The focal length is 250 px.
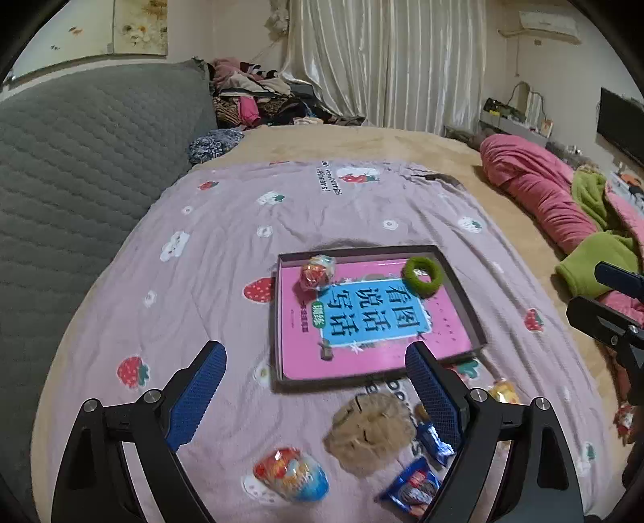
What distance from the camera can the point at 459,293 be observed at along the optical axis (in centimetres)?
38.1

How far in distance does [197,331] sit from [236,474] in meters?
0.22

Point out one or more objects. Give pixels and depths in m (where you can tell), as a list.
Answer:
- green ring [422, 277]
- wrapped candy ball [317, 272]: 0.381 m
- shallow box [463, 293]: 0.369 m
- beige scrunchie [370, 432]: 0.224 m
- pink book [374, 318]: 0.372 m
- strawberry-print sheet [225, 241]: 0.499 m

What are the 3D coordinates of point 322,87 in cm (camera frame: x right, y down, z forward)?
(4.6, -182.6, 190.0)

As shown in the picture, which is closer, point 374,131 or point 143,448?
point 143,448

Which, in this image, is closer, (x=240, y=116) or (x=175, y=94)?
(x=175, y=94)

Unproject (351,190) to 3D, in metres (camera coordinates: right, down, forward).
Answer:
(0.093, -0.233, 0.644)

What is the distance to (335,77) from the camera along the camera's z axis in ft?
5.99

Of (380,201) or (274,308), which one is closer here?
(274,308)

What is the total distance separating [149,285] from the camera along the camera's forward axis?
406 mm

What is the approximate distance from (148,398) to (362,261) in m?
0.42

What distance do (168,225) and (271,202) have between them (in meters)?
0.28

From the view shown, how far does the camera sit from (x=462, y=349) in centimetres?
32.1

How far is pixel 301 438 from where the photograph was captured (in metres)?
0.25

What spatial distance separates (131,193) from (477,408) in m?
0.90

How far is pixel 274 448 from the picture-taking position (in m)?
0.24

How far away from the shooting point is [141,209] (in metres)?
0.65

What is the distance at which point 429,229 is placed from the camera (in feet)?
1.70
